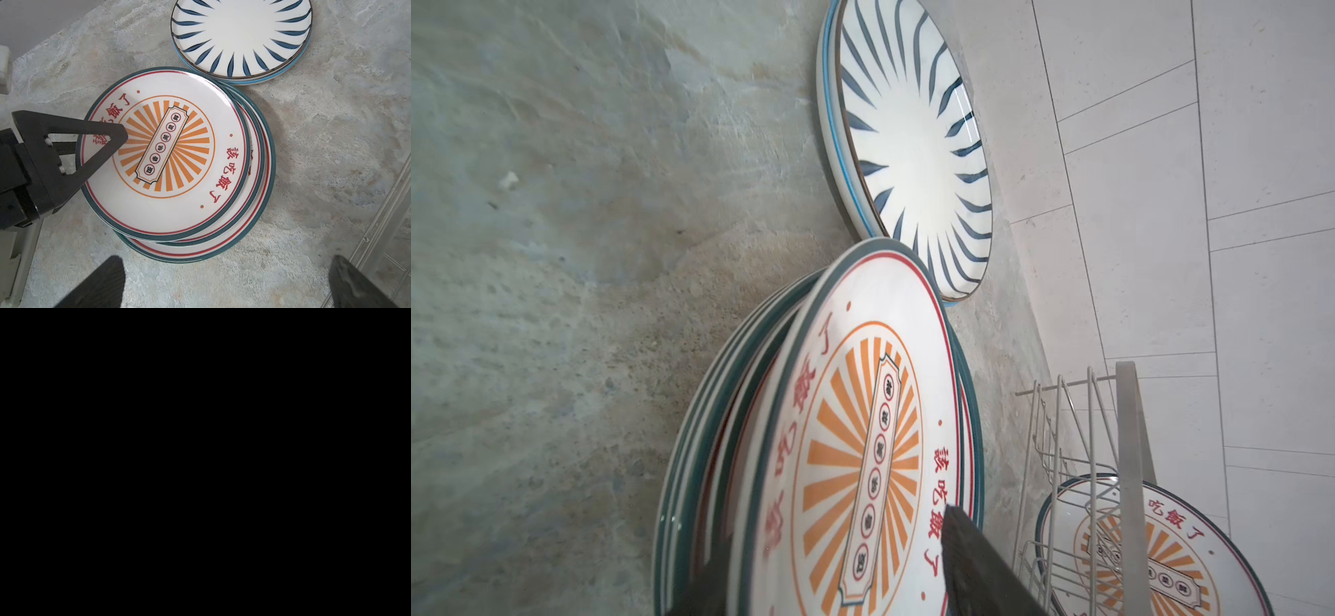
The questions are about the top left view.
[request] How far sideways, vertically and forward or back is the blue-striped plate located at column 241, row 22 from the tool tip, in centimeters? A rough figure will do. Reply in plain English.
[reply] The end effector reaches the blue-striped plate located at column 241, row 22 with its fingertips after moving 4cm right, 8cm up and 31cm forward.
